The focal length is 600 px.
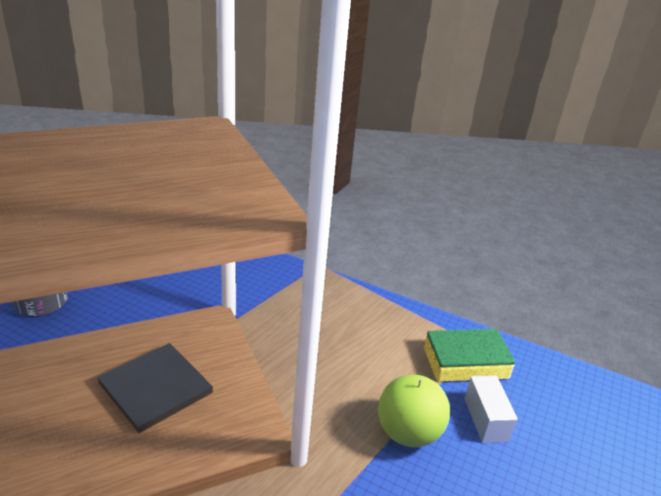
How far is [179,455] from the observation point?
21.12 inches

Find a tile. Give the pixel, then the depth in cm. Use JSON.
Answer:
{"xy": [154, 387], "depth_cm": 58.9}

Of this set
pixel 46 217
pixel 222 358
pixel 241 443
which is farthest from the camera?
pixel 222 358

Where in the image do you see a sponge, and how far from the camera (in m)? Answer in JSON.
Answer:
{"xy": [468, 354], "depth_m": 0.665}

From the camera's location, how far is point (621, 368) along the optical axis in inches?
72.25

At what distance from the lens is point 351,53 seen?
231.8 centimetres

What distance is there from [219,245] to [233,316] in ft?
1.045

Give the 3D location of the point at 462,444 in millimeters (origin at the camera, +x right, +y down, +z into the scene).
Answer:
(131, 195, 597)

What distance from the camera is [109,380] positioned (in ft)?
1.942

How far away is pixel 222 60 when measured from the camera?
0.558 metres

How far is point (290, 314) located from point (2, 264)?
416 millimetres

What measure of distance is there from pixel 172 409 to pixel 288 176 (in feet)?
7.331

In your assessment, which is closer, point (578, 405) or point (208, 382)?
point (208, 382)

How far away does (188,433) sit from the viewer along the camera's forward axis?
557 mm

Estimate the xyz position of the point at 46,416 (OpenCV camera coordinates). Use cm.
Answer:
(-26.7, 15.8, 55.9)

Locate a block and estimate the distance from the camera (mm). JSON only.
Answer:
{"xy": [490, 409], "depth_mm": 594}

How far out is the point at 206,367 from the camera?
63.0 cm

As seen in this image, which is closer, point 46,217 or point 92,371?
point 46,217

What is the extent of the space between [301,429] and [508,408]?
0.213 metres

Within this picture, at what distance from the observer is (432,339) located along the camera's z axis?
683 millimetres
